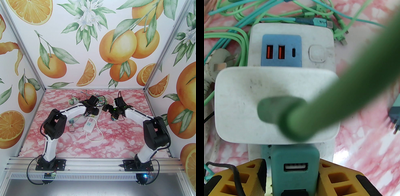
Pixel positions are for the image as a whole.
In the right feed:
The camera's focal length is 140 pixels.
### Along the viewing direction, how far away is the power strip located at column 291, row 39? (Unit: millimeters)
110

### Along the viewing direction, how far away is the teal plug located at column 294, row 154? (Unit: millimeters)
63

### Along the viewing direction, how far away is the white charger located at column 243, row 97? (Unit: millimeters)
48

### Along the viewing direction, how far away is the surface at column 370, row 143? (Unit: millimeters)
161

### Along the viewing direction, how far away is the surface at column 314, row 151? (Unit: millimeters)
65

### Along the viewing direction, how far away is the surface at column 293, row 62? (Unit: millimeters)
110

